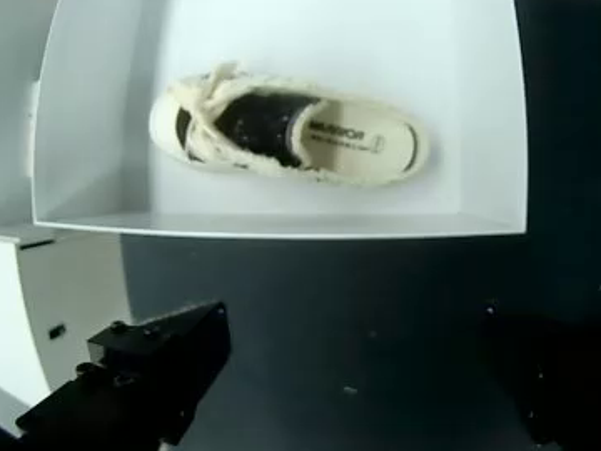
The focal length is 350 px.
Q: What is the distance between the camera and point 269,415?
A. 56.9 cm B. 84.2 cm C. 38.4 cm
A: C. 38.4 cm
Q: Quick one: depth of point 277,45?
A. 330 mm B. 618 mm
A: A. 330 mm
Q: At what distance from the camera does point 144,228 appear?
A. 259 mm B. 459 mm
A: A. 259 mm
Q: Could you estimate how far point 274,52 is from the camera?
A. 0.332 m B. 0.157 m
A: A. 0.332 m
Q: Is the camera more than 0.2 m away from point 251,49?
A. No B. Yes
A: B. Yes
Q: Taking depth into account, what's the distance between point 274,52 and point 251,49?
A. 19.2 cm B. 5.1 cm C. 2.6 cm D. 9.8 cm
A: C. 2.6 cm
